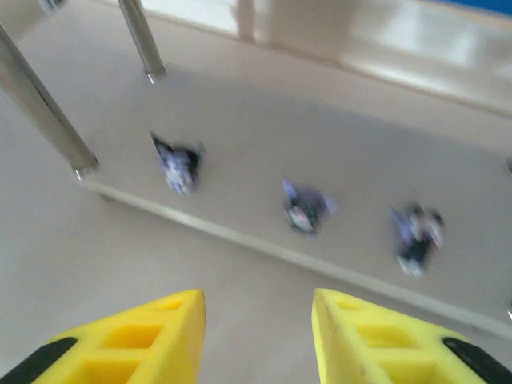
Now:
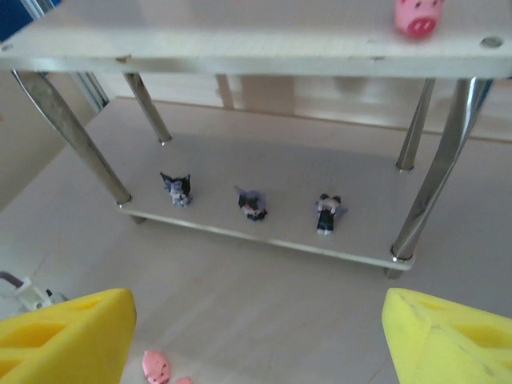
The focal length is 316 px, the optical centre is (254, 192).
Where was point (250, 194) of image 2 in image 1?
[306, 194]
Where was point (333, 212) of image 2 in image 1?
[437, 240]
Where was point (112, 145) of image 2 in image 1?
[69, 67]
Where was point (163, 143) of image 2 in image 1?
[151, 78]
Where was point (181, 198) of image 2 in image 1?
[182, 179]
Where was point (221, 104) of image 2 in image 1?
[234, 30]
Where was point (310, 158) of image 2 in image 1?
[380, 136]
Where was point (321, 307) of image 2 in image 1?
hidden
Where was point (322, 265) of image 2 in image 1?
[381, 298]
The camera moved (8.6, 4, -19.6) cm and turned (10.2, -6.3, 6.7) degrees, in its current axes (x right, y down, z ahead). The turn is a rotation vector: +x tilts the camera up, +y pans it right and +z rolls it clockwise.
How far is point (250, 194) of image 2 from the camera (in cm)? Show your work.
Match in image 1: (306, 194)
Lens distortion: small
Without the rotation = (306, 194) rotated by (-10.2, 6.3, -6.7) degrees = (347, 243)
Shift in x = 347 − 250 = 97 px
Pixels from centre = 347 − 254 = 93 px
Depth = (focal length × move right − pixels from centre × move ahead) ÷ shift = (316 × 8.6 − 93 × (-19.6)) ÷ 97 = (2717.6 − (-1822.8)) ÷ 97 = 4540.4 ÷ 97 = 46.8 cm
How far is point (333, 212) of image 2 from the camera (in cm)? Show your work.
Match in image 1: (437, 240)
Lens distortion: small
Without the rotation = (437, 240) rotated by (-10.2, 6.3, -6.7) degrees = (504, 279)
Shift in x = 504 − 333 = 171 px
Pixels from centre = 504 − 254 = 250 px
Depth = (focal length × move right − pixels from centre × move ahead) ÷ shift = (316 × 8.6 − 250 × (-19.6)) ÷ 171 = (2717.6 − (-4900)) ÷ 171 = 7617.6 ÷ 171 = 44.5 cm
